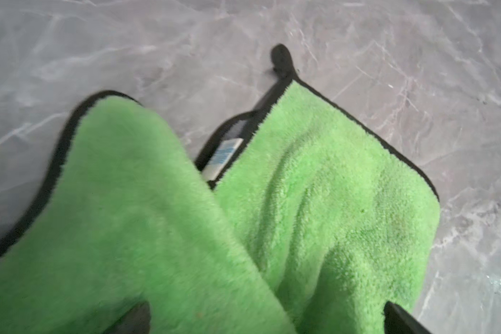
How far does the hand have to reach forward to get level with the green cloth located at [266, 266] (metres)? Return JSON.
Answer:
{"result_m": 0.032}
